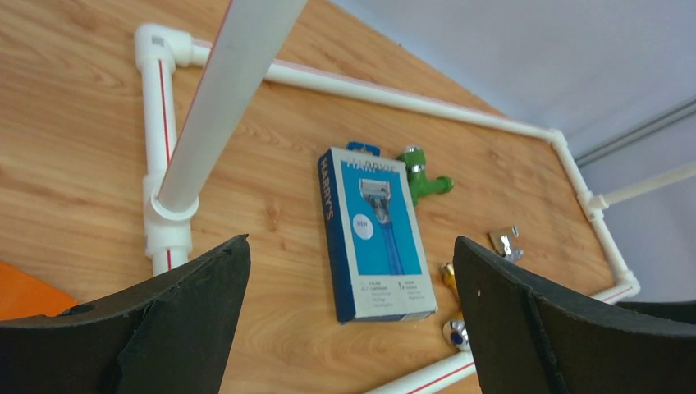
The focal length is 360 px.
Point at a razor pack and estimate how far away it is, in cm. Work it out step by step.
Location: (373, 234)
Opposite edges: (363, 149), (387, 320)
Apparent span = √((387 - 363)² + (320 - 149)²) = 173 px
Actual span ≈ 20.2 cm
Depth = focal length × actual span / apparent span = 360 × 20.2 / 173 = 42.0 cm
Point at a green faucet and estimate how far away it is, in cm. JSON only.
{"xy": [422, 183], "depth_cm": 48.6}
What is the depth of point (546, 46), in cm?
68.7
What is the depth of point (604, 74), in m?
0.74
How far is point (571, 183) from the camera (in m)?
0.84
